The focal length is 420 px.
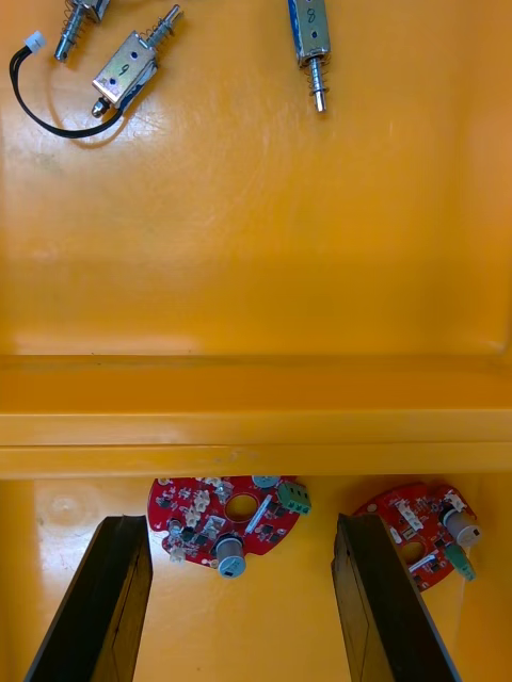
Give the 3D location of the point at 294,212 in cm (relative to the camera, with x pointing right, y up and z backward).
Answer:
(2.5, 6.1, -21.7)

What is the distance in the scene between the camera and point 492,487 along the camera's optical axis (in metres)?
0.248

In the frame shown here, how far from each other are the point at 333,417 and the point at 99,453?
0.098m

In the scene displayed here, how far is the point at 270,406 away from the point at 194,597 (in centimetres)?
17.2

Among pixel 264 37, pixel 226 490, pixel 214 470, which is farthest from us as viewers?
pixel 226 490

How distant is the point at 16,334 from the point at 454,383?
0.748 feet

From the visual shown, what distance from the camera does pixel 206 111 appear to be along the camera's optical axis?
20.5 cm

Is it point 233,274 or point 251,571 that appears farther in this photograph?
point 251,571

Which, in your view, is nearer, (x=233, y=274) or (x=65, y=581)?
(x=233, y=274)

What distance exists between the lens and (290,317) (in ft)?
0.753

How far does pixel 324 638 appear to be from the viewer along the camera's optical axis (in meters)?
0.279

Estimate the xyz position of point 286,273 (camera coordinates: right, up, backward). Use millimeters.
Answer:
(22, 31, -224)

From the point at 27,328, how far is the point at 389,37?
236 mm

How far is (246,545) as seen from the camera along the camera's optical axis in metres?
0.254

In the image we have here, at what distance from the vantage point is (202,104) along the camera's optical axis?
204 millimetres

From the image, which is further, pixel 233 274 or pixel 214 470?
pixel 233 274

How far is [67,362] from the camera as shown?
0.219 m

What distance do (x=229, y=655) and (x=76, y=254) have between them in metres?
0.277

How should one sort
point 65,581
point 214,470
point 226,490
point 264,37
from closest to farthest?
1. point 214,470
2. point 264,37
3. point 226,490
4. point 65,581

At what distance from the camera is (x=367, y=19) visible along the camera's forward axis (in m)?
0.199

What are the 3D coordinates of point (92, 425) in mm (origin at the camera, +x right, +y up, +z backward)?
(-63, -39, -171)

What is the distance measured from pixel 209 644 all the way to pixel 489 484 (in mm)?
208

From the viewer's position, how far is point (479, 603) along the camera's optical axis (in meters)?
0.260
